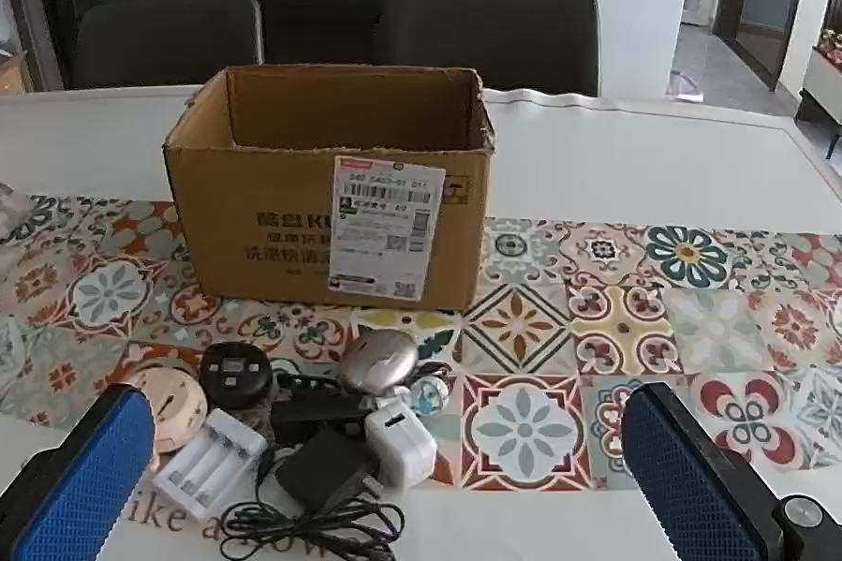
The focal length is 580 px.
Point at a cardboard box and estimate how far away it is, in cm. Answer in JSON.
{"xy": [256, 152], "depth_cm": 38.7}
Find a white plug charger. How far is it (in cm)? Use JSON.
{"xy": [402, 444], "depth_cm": 33.3}
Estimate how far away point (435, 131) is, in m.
0.52
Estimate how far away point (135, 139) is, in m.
0.73
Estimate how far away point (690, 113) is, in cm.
75.9
